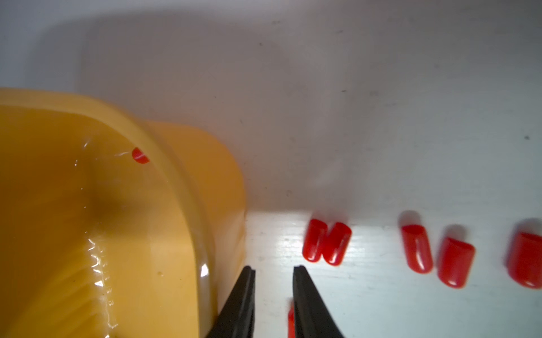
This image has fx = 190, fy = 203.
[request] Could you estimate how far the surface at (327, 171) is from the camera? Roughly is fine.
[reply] Around 11 centimetres.
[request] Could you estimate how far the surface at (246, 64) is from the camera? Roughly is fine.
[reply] Around 11 centimetres.
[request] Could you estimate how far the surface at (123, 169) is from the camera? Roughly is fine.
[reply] Around 14 centimetres.
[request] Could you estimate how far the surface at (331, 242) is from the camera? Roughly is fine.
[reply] Around 11 centimetres.
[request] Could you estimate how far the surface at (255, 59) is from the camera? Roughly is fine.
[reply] Around 11 centimetres.
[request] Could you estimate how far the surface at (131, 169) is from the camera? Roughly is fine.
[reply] Around 14 centimetres.
